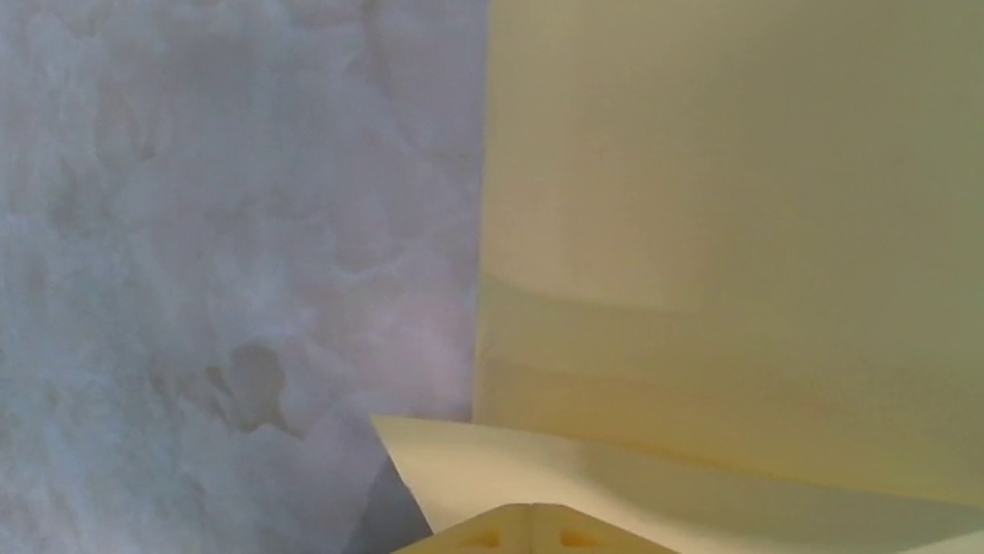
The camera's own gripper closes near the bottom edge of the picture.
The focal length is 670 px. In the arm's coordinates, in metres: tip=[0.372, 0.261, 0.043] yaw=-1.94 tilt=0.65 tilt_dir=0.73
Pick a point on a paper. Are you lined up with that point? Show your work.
Paper: pixel (750, 179)
Where the gripper would land if it went straight down: (634, 458)
Error right in the picture: about 0.018 m
Error up in the picture: about 0.050 m
Picture right, in the arm's axes = (cos(yaw), sin(yaw)) = (cos(-1.94), sin(-1.94)) = (-0.361, -0.933)
Picture up, in the arm's axes = (-sin(yaw), cos(yaw)) = (0.933, -0.361)
Move = error right * picture right + error up * picture up = 0.018 * (-0.361, -0.933) + 0.050 * (0.933, -0.361) = (0.040, -0.035) m
Goal = tip + move = (0.372, 0.261) + (0.040, -0.035) = (0.412, 0.226) m
Distance to move = sqrt(0.040^2 + (-0.035)^2) = 0.053 m
Lined up (within 0.02 m)? 0.053 >= 0.02, so no
